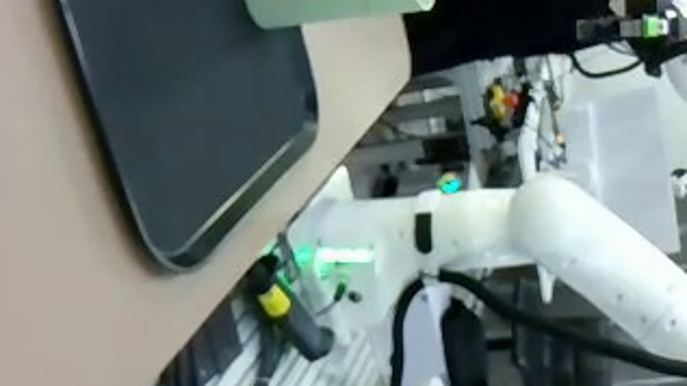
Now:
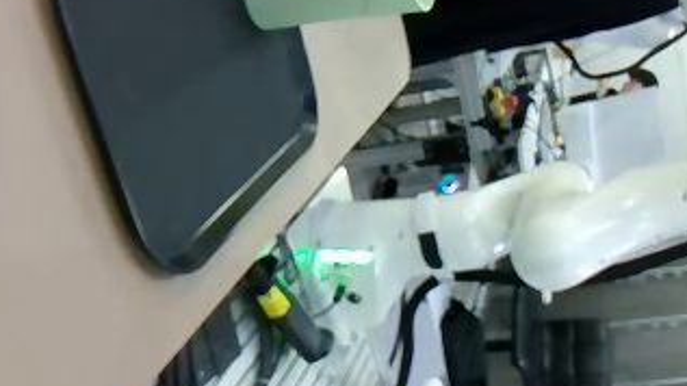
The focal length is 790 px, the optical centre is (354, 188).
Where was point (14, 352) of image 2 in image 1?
[16, 351]
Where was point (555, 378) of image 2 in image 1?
[555, 376]
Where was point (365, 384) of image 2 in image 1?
[365, 383]
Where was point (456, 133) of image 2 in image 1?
[456, 132]
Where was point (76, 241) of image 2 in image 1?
[79, 241]
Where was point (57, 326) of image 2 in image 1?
[59, 325]
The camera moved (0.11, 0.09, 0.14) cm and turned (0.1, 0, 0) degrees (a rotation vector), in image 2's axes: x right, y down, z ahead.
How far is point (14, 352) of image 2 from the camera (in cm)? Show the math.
In image 1: (16, 351)
Lens distortion: too large to triangulate
Estimated depth ≈ 40.3 cm
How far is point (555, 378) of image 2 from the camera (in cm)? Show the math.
In image 1: (555, 376)
Lens distortion: too large to triangulate
Estimated depth ≈ 324.3 cm
